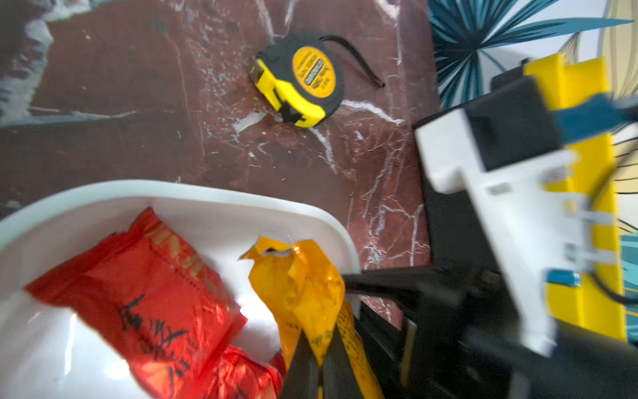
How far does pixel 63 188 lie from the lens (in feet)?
0.408

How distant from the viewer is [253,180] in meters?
0.189

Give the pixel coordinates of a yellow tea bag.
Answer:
(300, 287)

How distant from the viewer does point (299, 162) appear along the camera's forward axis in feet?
0.712

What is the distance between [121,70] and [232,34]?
0.281 ft

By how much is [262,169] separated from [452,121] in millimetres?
144

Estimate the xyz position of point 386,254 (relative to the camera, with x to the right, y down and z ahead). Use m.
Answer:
(0.089, 0.067, 0.290)

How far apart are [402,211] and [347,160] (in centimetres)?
12.0

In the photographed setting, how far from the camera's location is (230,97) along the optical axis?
0.592ft

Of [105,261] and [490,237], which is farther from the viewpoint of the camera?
[105,261]

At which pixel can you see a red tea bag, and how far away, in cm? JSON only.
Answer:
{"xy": [155, 276], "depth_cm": 11.8}

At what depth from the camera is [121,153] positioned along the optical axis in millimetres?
140

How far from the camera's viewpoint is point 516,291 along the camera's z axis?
0.258 ft

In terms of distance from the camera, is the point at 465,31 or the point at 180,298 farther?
the point at 465,31

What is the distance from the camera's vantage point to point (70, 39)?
5.06 inches

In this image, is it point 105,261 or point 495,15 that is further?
point 495,15

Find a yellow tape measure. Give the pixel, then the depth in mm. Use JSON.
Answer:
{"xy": [300, 79], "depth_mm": 181}

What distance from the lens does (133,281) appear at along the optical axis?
4.44 inches

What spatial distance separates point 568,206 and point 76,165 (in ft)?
0.792

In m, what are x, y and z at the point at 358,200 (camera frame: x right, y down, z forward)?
(0.048, 0.002, 0.264)
